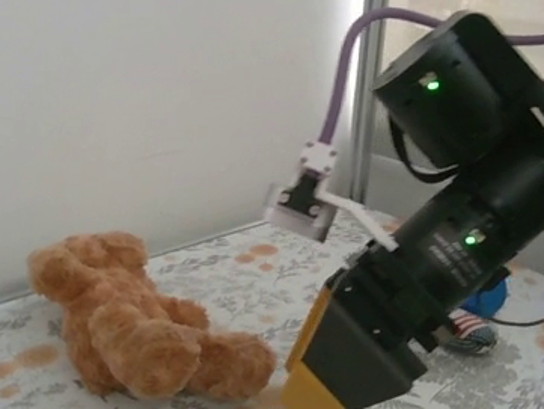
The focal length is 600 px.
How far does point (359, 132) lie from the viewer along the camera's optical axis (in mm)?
1083

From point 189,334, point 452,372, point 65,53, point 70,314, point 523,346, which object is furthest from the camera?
point 65,53

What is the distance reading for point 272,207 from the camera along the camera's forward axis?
335mm

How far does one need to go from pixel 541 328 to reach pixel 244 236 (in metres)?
0.43

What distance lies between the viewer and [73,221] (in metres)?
0.79

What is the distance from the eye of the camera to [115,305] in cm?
52.8

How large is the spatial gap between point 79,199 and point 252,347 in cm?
37.4

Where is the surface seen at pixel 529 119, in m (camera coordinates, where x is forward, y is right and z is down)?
(0.315, 0.136, -0.044)

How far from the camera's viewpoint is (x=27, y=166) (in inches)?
28.70

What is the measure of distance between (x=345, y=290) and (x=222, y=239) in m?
0.60

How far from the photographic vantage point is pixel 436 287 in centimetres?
32.0

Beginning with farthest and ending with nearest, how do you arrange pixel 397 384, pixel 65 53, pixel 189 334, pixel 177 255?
pixel 177 255
pixel 65 53
pixel 189 334
pixel 397 384

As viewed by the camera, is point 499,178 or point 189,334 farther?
point 189,334

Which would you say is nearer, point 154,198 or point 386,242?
point 386,242

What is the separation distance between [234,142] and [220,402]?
0.48 m

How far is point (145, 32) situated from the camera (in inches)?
30.77

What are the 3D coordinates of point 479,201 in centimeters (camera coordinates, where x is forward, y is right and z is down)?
(32.2, 11.2, -0.1)

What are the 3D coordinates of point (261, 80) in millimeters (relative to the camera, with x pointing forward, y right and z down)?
(934, -17, -191)

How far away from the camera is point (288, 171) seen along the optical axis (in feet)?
3.39

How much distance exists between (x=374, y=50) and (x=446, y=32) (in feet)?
2.46

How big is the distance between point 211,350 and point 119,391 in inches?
4.24

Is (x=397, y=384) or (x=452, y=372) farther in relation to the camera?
(x=452, y=372)

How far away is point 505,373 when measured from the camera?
0.61m
